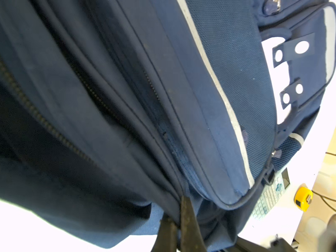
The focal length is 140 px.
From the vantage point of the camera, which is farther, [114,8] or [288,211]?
[288,211]

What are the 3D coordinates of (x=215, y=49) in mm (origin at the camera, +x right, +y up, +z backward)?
(37, 56, -107)

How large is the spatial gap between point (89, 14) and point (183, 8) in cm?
5.4

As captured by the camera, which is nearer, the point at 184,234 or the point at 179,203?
the point at 184,234

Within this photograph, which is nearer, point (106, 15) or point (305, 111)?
point (106, 15)

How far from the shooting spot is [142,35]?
0.074 meters

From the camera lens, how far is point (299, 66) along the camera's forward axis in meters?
0.188

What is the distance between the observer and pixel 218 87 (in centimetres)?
10.9

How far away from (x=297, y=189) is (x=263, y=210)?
0.577 ft

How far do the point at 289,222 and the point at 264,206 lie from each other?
0.210 metres

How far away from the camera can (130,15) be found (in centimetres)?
7.0

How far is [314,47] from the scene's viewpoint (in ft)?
0.612

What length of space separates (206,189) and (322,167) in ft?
2.058

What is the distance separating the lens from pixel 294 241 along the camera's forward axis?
47.3 cm

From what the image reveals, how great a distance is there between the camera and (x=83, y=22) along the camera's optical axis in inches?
2.83

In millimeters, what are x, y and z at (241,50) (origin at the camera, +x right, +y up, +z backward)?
(65, 63, -120)

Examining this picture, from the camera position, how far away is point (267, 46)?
0.156 meters
